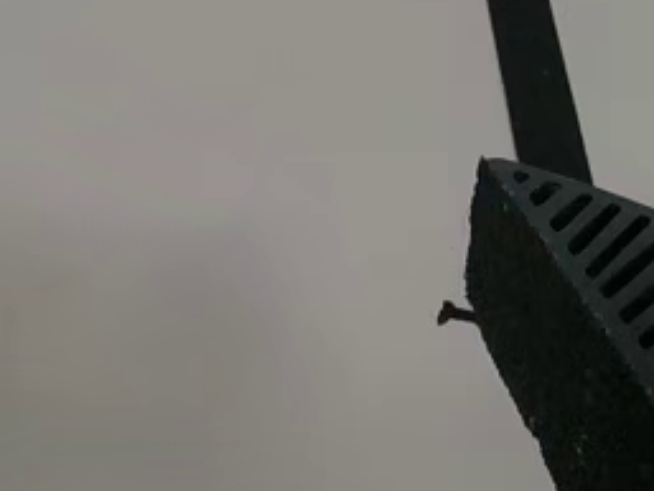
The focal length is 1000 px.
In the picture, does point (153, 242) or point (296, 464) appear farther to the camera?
point (153, 242)

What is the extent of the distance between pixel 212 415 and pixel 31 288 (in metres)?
0.072

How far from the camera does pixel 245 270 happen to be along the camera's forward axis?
32.1 cm

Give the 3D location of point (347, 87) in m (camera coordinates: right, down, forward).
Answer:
(0.007, -0.058, 0.371)

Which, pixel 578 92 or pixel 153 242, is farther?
pixel 578 92

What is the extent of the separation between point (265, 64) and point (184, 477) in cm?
16.3

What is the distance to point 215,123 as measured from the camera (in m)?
0.355

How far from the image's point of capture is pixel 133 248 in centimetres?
32.2

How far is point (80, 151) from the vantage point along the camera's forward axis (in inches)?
13.50

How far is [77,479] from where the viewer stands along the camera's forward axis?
0.276 meters

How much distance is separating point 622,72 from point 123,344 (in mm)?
214

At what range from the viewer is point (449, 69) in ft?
1.248

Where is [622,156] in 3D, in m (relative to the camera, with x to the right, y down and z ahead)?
(0.102, -0.032, 0.362)

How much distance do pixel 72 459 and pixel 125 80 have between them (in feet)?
0.487

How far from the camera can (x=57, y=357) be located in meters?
0.297

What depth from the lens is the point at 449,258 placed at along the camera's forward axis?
0.332m

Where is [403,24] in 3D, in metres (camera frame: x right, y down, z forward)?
(0.029, -0.086, 0.393)

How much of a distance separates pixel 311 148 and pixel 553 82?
9.7 centimetres

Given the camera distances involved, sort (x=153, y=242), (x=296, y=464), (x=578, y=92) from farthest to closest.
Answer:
(x=578, y=92) → (x=153, y=242) → (x=296, y=464)

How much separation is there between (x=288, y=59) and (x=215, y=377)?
136 millimetres

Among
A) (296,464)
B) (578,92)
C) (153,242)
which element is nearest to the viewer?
(296,464)

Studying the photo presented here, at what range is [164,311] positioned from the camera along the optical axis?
31.0 centimetres
